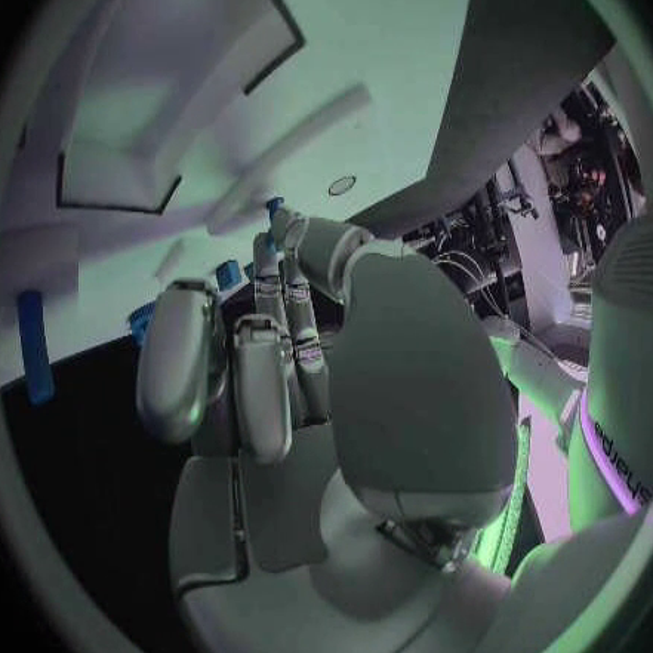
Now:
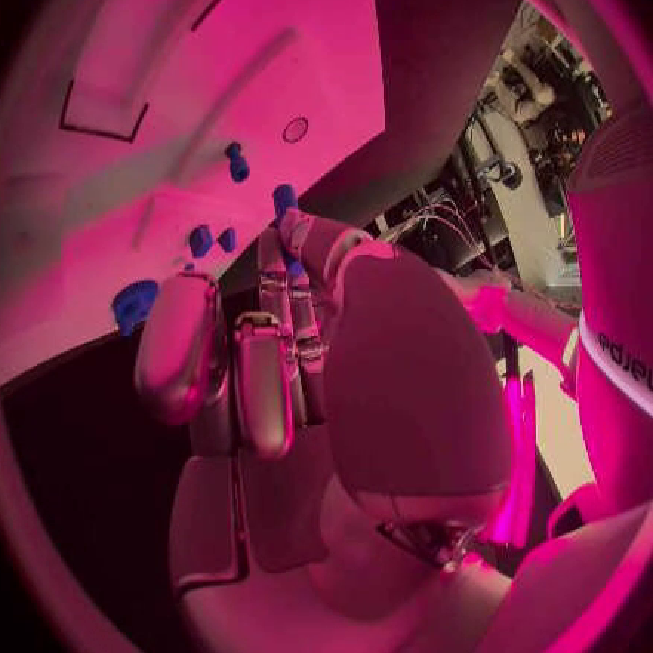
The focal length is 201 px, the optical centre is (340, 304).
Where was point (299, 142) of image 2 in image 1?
[343, 195]
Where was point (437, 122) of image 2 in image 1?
[473, 170]
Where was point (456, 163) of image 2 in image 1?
[479, 195]
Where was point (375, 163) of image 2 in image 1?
[406, 202]
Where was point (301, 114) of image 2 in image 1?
[351, 173]
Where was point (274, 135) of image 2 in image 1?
[320, 190]
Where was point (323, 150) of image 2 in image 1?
[362, 197]
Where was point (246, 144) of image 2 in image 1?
[289, 197]
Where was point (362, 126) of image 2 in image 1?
[404, 177]
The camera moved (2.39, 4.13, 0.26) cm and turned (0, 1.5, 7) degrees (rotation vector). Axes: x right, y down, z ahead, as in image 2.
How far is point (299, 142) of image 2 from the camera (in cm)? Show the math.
In image 1: (343, 195)
Lens distortion: too large to triangulate
Depth ≈ 15.1 cm
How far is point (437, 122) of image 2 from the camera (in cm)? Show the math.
In image 1: (473, 170)
Lens distortion: too large to triangulate
Depth ≈ 24.3 cm
